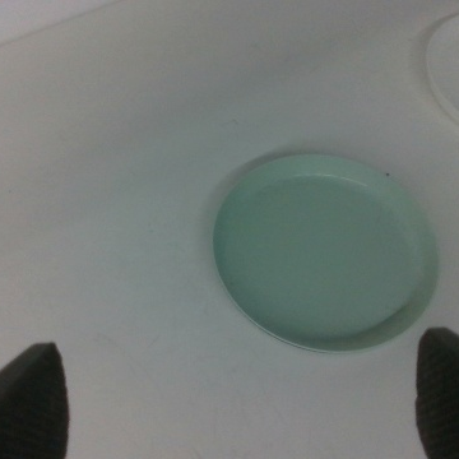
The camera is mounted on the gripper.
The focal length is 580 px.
left or right from the fingertips to the green bowl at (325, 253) ... right
end effector approach offset of the green bowl ... 34.7 cm
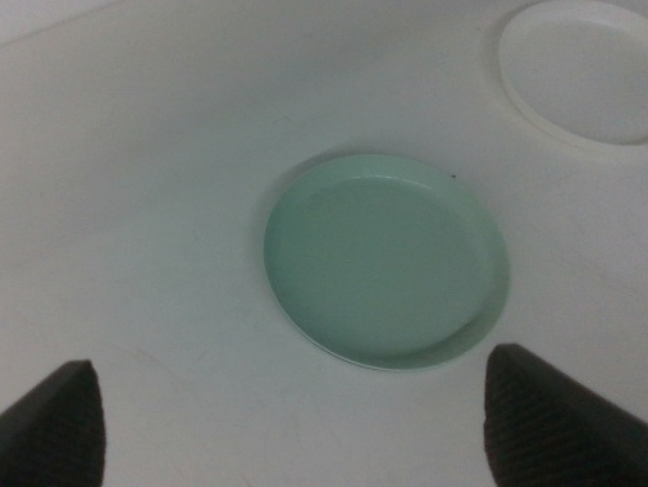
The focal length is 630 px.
left or right from the fingertips to the green bowl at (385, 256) ... right
end effector approach offset of the green bowl ... 35.1 cm
